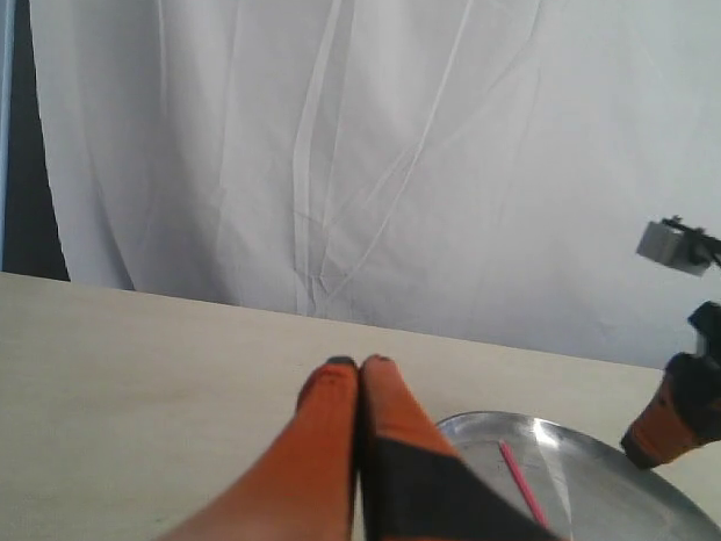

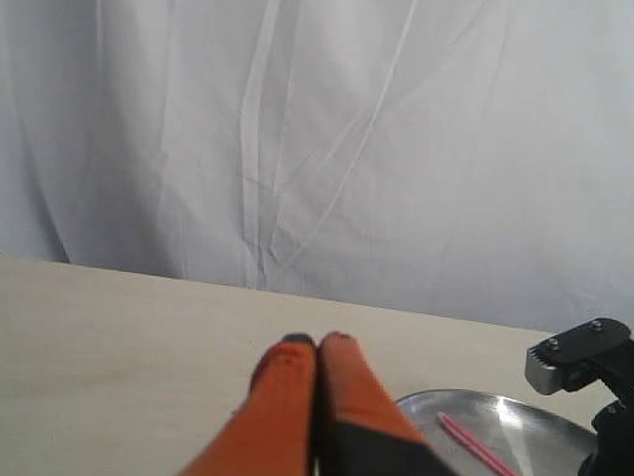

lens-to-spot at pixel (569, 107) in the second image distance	72.3 cm
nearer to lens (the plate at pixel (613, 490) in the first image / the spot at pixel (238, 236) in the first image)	the plate at pixel (613, 490) in the first image
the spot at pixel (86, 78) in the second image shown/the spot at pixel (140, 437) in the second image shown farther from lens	the spot at pixel (86, 78) in the second image shown
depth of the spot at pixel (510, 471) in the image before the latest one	45.1 cm
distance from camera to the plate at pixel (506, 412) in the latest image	50.1 cm
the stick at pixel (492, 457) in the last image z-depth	45.8 cm
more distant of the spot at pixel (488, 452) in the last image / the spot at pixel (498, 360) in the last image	the spot at pixel (498, 360) in the last image
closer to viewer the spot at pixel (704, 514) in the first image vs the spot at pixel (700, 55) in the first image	the spot at pixel (704, 514) in the first image
